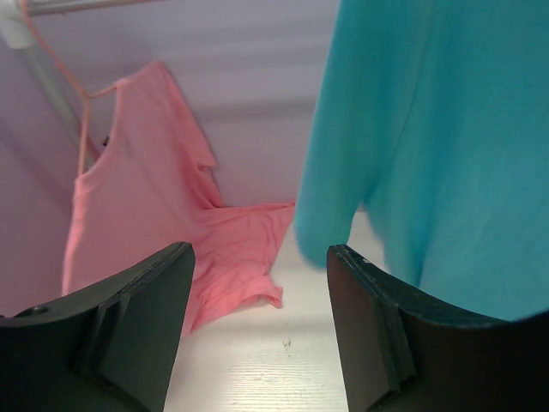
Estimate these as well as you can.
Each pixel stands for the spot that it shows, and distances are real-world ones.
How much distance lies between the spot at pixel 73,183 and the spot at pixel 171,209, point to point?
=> 6.2 inches
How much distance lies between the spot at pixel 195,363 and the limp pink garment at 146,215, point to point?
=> 11.1 inches
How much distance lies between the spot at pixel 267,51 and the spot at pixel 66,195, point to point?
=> 15.1 inches
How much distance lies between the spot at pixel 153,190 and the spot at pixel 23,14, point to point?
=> 9.8 inches
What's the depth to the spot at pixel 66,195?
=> 20.1 inches
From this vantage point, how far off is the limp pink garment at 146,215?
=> 18.3 inches
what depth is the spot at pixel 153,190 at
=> 19.4 inches
